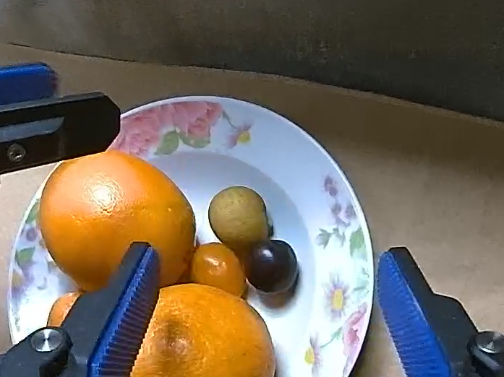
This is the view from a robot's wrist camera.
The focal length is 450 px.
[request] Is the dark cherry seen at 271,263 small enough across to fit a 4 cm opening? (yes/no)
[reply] Yes.
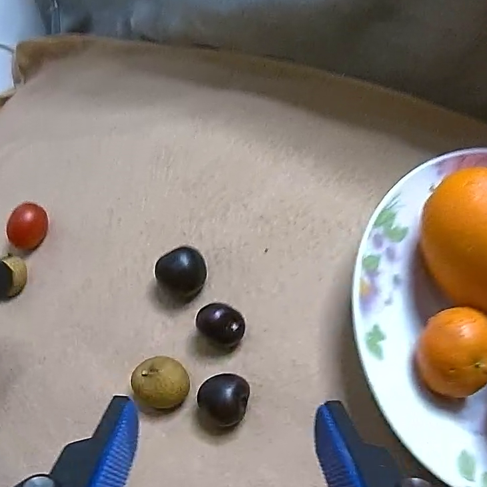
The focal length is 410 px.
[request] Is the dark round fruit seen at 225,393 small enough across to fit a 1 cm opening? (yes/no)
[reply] No.
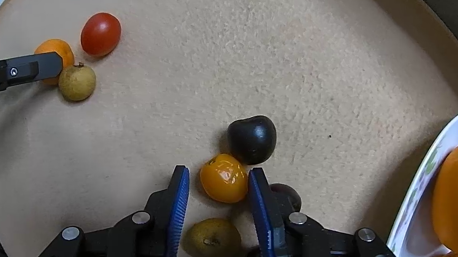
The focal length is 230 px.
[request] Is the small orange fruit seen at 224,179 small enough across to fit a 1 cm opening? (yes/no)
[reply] No.
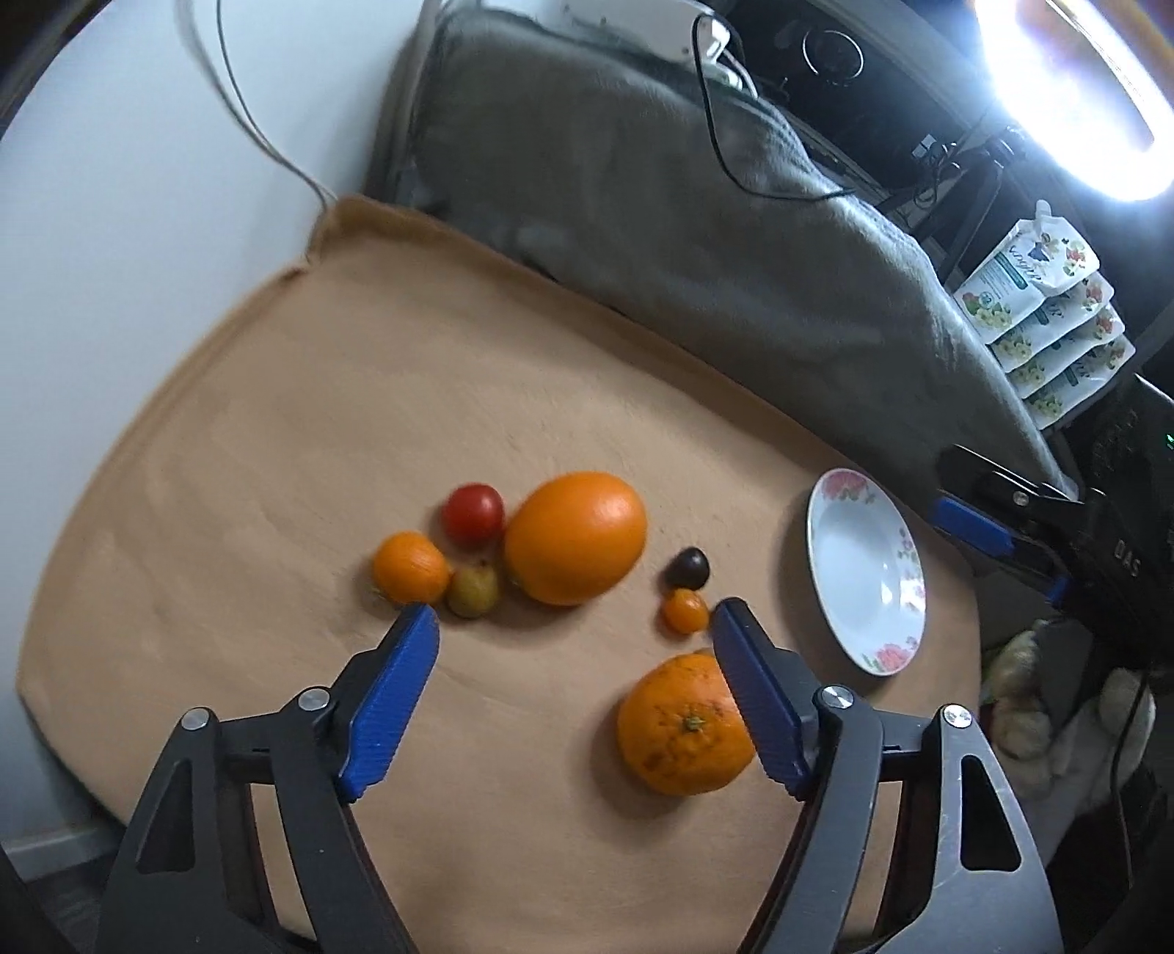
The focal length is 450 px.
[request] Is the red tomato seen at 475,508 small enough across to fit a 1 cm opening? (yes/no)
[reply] No.
